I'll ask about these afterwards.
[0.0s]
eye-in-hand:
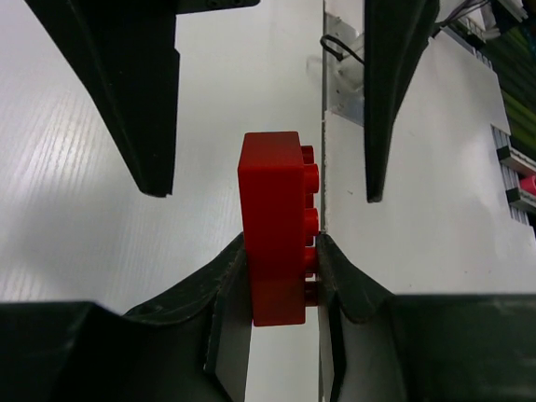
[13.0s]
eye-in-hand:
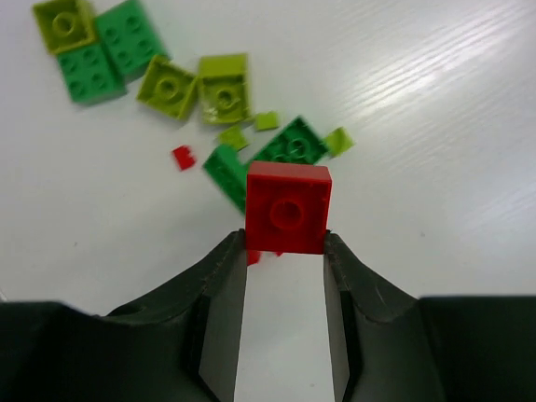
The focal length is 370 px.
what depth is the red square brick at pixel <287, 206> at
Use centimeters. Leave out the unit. 13.9
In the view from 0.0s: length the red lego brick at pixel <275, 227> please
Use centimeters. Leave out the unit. 7.0
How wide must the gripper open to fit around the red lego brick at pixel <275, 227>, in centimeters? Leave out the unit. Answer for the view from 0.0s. 2.4
